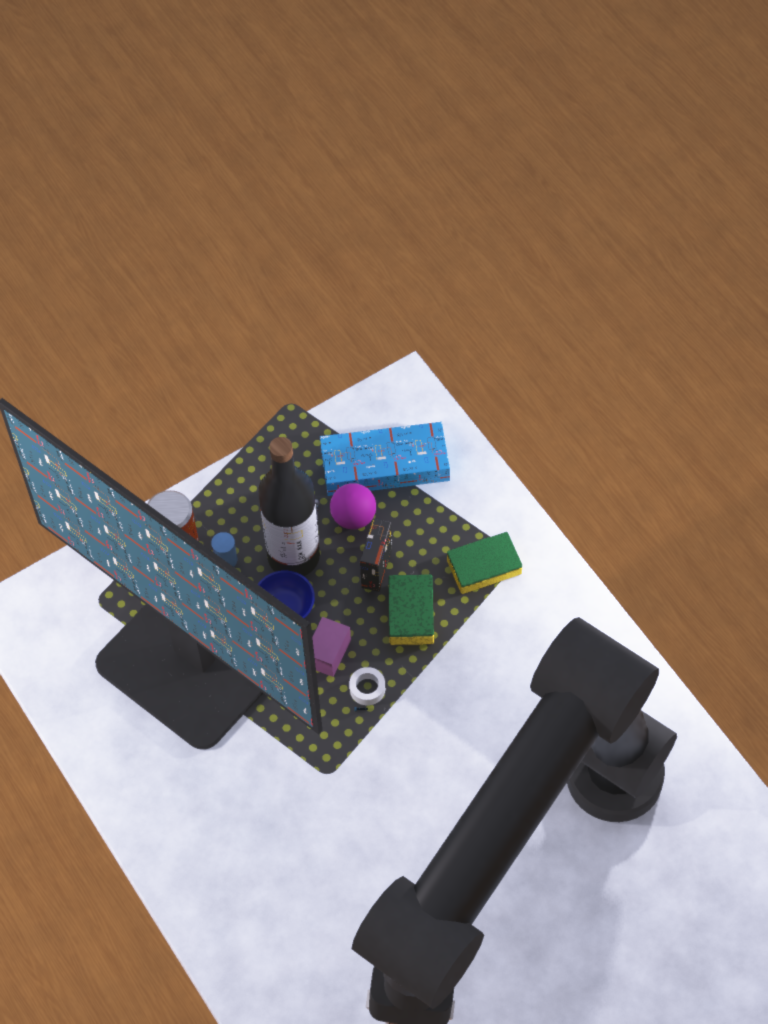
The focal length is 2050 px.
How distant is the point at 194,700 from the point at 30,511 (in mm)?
1335

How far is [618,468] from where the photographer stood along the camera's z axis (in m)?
4.107

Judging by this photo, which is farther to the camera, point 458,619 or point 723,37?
point 723,37

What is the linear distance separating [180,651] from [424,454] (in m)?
0.464

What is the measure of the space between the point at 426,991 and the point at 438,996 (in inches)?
1.06

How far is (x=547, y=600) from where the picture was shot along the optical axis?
2.928 m

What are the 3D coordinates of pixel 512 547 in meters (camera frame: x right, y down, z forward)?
(0.184, 0.051, 2.940)

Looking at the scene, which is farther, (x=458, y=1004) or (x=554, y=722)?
(x=458, y=1004)

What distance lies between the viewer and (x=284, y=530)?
2.830 m

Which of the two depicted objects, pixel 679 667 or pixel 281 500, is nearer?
pixel 281 500

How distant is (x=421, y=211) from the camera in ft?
14.548

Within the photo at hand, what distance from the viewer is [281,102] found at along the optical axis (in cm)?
459.2

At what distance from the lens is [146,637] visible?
114.12 inches

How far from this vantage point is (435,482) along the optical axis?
302.5 centimetres

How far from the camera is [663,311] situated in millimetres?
4293

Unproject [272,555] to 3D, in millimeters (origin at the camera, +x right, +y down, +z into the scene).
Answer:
(-158, 62, 2915)

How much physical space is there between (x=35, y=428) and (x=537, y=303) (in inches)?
76.40
